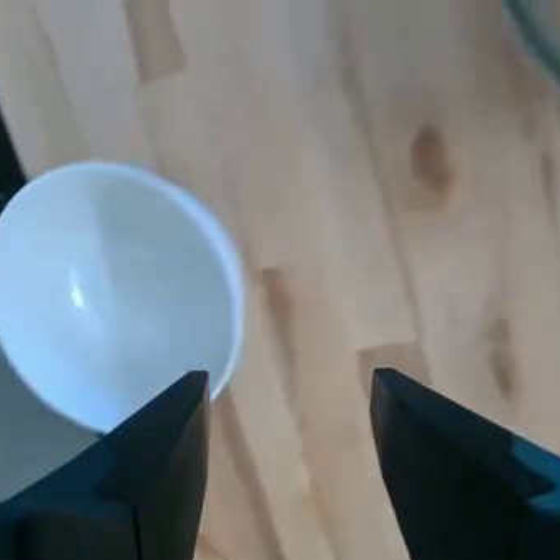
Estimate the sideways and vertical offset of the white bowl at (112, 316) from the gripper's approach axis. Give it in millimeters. left 96 millimetres; down 75 millimetres
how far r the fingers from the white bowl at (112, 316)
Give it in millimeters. approx. 254 millimetres
